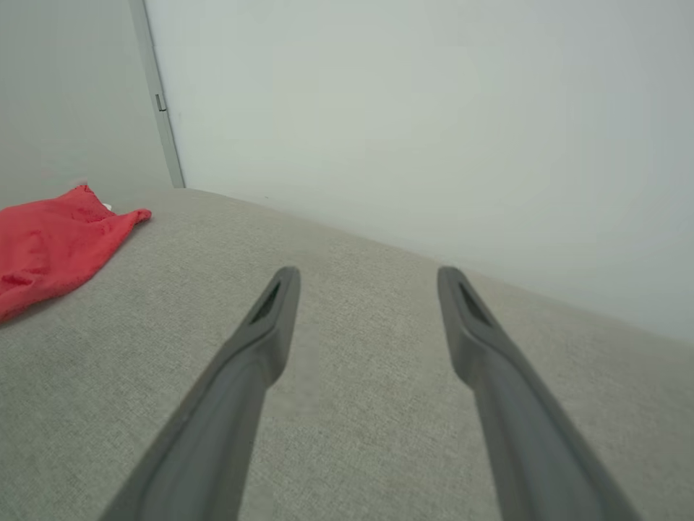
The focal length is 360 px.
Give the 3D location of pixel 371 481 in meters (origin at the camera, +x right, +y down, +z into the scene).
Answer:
(0.015, 0.132, 0.211)

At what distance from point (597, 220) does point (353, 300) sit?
1.205ft

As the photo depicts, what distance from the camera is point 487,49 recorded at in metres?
0.454

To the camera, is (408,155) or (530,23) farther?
(408,155)

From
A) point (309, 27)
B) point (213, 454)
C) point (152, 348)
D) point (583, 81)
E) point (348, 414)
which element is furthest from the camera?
point (309, 27)

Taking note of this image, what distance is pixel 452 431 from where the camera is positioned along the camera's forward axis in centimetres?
23.8

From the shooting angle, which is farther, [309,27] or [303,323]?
[309,27]

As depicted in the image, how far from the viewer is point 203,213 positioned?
1.759 ft

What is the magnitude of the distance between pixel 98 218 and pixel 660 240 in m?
0.738

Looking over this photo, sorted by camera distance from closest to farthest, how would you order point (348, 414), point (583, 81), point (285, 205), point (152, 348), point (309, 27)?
1. point (348, 414)
2. point (152, 348)
3. point (583, 81)
4. point (309, 27)
5. point (285, 205)

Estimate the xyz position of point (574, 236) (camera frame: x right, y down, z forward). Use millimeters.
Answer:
(326, -34, 491)

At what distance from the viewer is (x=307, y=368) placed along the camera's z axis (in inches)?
11.07

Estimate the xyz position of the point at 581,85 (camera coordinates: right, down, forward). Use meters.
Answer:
(0.290, -0.216, 0.416)

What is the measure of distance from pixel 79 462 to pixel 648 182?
2.043 feet

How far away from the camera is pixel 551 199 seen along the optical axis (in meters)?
0.487

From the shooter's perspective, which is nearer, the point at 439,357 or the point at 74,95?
the point at 439,357

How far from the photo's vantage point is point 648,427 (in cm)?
24.5

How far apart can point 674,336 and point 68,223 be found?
815mm

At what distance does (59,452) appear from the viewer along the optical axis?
0.740ft

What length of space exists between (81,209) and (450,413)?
49.5 centimetres

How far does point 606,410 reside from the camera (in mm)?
256

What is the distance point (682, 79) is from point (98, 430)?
0.639m

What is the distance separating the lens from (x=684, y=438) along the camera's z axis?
0.782ft
